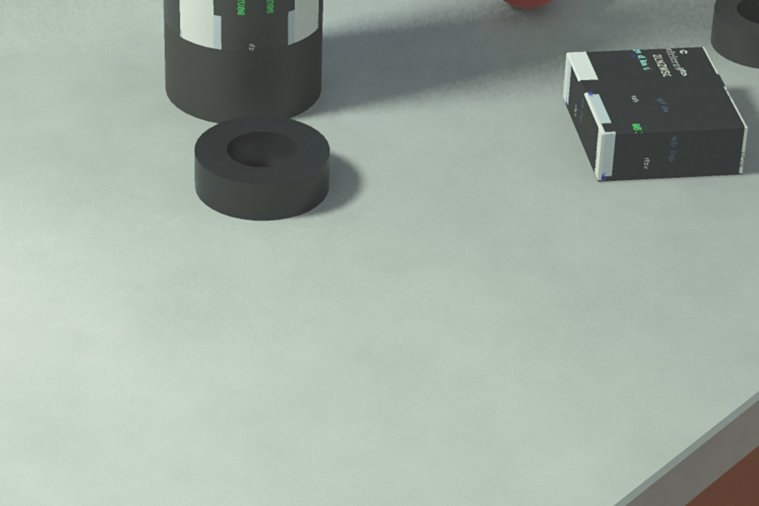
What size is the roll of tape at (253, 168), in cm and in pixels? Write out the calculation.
Physical span ≈ 6.0 cm
Edge pixels: (194, 168), (329, 168)
Span in the image = 329 - 194 = 135 px
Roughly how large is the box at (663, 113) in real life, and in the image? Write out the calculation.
Physical span ≈ 8.1 cm
Edge pixels: (571, 117), (737, 110)
Span in the image = √((737 - 571)² + (117 - 110)²) = 166 px
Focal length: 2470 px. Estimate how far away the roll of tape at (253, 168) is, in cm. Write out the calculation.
Depth = focal length · physical span / span in the image = 2470 · 6.0 / 135 = 109.8 cm
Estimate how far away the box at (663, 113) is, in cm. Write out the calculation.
Depth = focal length · physical span / span in the image = 2470 · 8.1 / 166 = 120.5 cm
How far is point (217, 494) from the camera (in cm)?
93.3
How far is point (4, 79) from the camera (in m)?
1.20
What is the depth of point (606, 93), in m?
1.15
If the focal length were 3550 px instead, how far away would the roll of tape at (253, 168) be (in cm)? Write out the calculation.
Depth = focal length · physical span / span in the image = 3550 · 6.0 / 135 = 157.8 cm
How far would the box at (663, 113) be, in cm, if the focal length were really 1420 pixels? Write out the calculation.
Depth = focal length · physical span / span in the image = 1420 · 8.1 / 166 = 69.3 cm
